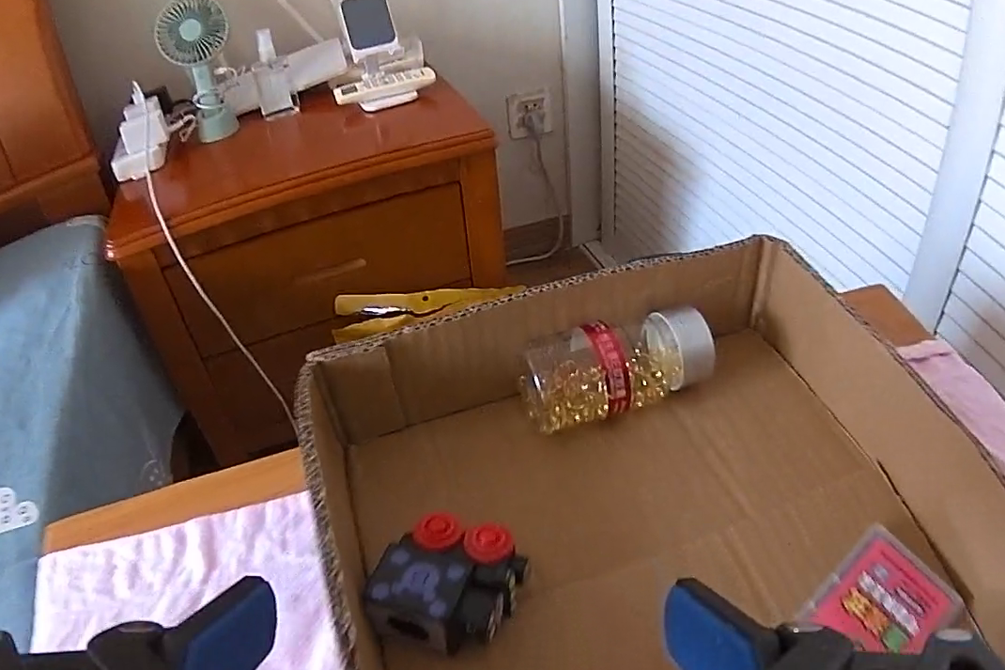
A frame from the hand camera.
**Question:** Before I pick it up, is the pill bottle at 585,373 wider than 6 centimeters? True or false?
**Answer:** False

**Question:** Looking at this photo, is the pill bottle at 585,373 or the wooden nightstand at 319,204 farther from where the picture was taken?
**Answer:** The wooden nightstand, by depth.

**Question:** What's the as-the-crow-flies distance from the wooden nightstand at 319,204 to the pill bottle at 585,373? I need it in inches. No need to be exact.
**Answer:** About 22 inches apart.

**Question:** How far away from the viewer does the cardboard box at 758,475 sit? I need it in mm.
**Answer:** About 313 millimeters from the camera.

